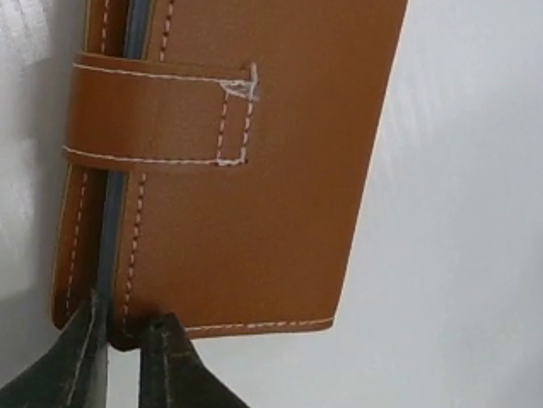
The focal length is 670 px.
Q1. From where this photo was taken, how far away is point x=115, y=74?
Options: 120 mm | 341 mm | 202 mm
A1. 120 mm

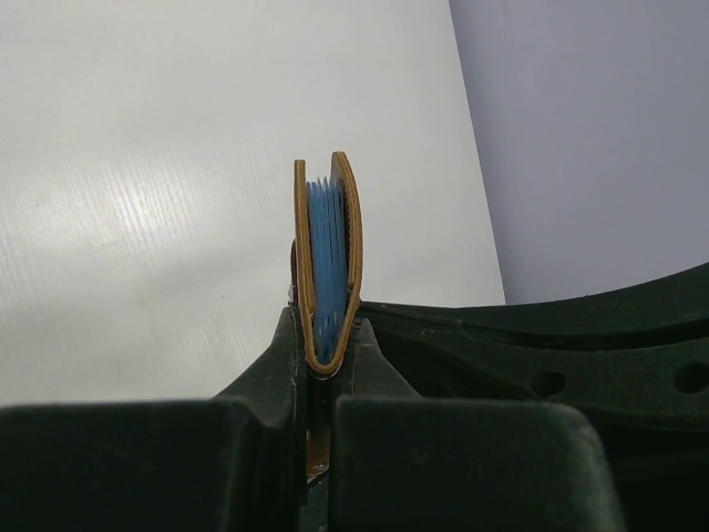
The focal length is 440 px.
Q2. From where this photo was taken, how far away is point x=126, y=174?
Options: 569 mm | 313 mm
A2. 313 mm

